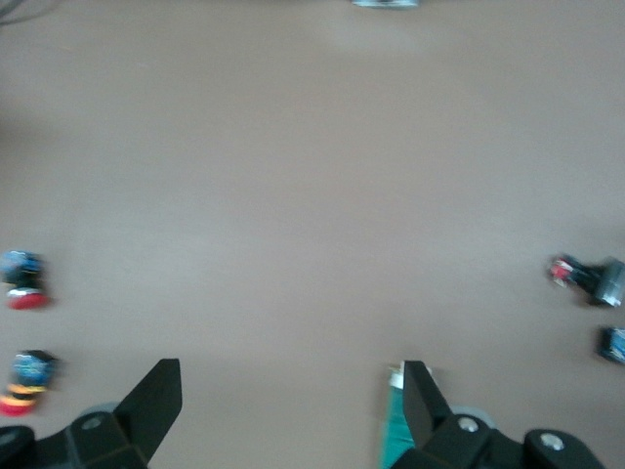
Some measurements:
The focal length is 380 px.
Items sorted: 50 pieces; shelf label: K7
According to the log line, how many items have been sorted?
50 pieces

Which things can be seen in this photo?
black gripper fingers, a teal object, small dark multicoloured objects

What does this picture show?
A blurry view of a plain greyish surface with two black gripper fingers at the bottom, a teal object by the right one, and a few small dark objects near the left and right edges.

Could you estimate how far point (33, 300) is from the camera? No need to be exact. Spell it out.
Fifty-one centimetres

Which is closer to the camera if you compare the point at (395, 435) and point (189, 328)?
The point at (395, 435)

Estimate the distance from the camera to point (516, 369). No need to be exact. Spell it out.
Forty-three centimetres

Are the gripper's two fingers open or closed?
open

